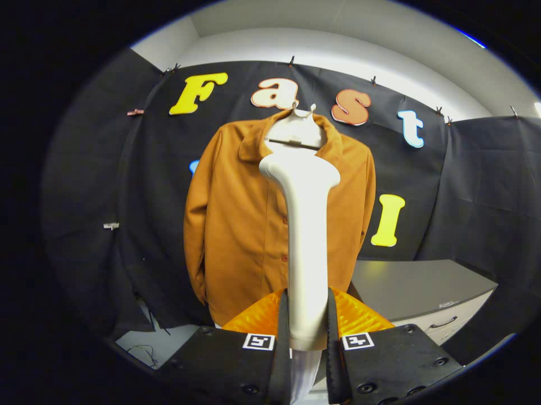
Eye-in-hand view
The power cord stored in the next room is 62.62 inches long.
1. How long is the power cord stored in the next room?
62.62 inches
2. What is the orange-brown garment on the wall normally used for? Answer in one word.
wearing
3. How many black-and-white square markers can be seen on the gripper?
There are two square markers.
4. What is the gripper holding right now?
a white handheld device
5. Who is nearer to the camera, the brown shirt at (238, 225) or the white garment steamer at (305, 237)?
the white garment steamer
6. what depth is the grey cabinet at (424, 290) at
28.8 cm
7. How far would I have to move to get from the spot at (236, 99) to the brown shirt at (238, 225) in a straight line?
74.1 cm
